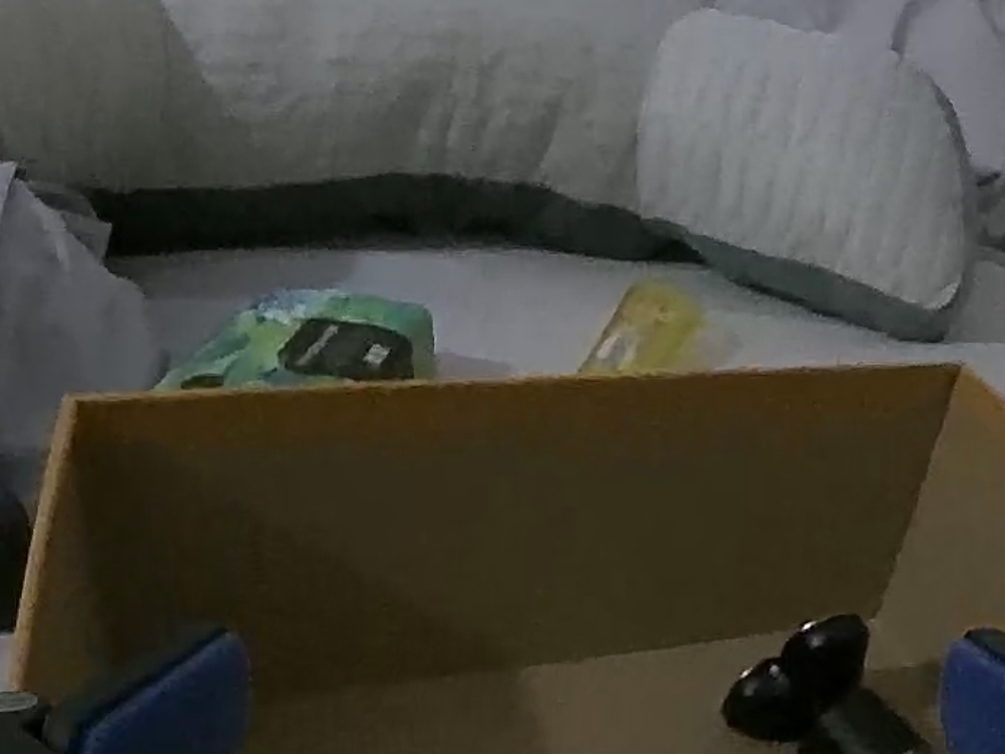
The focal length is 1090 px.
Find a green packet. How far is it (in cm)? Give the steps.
Location: (301, 337)
Endpoints: (204, 343), (432, 330)
Size in the image = √((432 − 204)² + (343 − 330)²) = 228 px
Physical size ≈ 10.8 cm
Distance from the camera = focal length × physical size / size in the image = 1090 × 10.8 / 228 = 51.6 cm
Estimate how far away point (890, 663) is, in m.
0.387
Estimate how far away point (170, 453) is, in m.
0.281
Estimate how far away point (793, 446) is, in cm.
35.3
